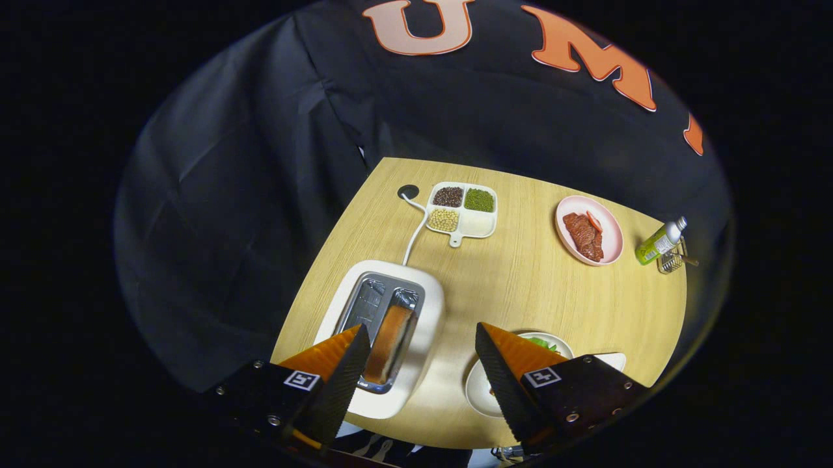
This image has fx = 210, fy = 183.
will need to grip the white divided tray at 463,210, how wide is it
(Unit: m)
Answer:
That'd be about 0.163 m.
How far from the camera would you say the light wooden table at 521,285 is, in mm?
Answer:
377 mm, roughly.
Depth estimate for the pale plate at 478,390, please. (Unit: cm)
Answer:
Somewhere near 26.3 cm.
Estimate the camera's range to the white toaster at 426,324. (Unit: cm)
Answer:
Roughly 20.7 cm.
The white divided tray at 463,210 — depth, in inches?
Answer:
I'd say 18.5 in.
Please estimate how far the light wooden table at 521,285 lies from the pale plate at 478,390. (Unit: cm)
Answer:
Around 23.9 cm.
